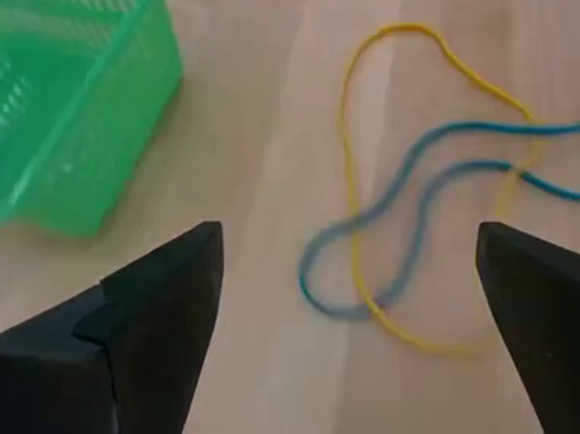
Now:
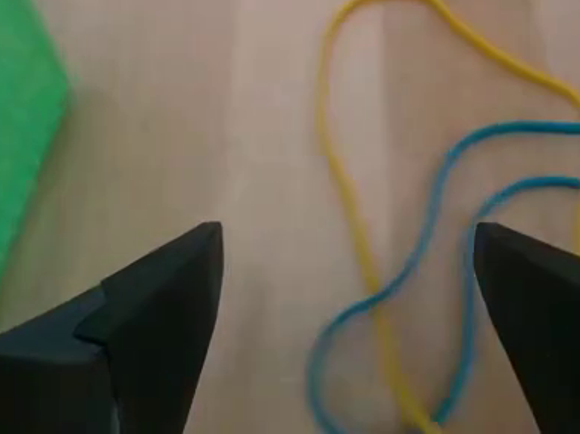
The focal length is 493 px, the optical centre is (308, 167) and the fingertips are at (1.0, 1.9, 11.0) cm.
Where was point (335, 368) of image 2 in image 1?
[319, 264]
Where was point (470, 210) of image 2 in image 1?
[430, 176]
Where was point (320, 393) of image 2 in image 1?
[307, 279]
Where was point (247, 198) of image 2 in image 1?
[284, 158]
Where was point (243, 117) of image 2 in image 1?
[289, 104]
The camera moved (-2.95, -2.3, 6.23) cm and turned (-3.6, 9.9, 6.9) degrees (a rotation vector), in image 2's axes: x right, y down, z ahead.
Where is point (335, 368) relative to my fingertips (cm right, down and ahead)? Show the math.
Match in image 1: (319, 264)
Lens distortion: small
With the camera's turn undone = (319, 264) rotated by (3.6, -9.9, -6.9) degrees = (244, 236)
Shift in y = 236 - 368 = -132 px
Pixels from centre = 236 - 167 = 69 px
Depth = (focal length * move down - pixels from centre * move ahead) / shift = (493 * (-2.3) - 69 * 6.23) / (-132) = (-1133.9 - 429.87) / (-132) = -1563.77 / (-132) = 11.8 cm
Right of the camera = (x - centre x) * depth / focal length = (335 - 308) * 11.8 / 493 = 0.6 cm
Down from the camera = (y - centre y) * depth / focal length = (368 - 167) * 11.8 / 493 = 4.8 cm
Offset = (right, down, depth) - fingertips = (0.6, 4.8, 11.8) - (1.0, 1.9, 11.0) = (-0.4, 2.9, 0.8) cm
Is that point where the fingertips would close? no
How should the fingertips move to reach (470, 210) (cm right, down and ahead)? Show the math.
Match in image 1: (430, 176)
Lens distortion: small
With the camera's turn undone = (430, 176) rotated by (3.6, -9.9, -6.9) degrees = (341, 136)
Shift in x = 341 - 470 = -129 px
Pixels from centre = 341 - 308 = 33 px
Depth = (focal length * move right - pixels from centre * move ahead) / shift = (493 * (-2.95) - 33 * 6.23) / (-129) = (-1454.35 - 205.59) / (-129) = -1659.94 / (-129) = 12.9 cm
Right of the camera = (x - centre x) * depth / focal length = (470 - 308) * 12.9 / 493 = 4.2 cm
Down from the camera = (y - centre y) * depth / focal length = (210 - 167) * 12.9 / 493 = 1.1 cm
Offset = (right, down, depth) - fingertips = (4.2, 1.1, 12.9) - (1.0, 1.9, 11.0) = (3.2, -0.8, 1.9) cm
Is that point where the fingertips would close? no
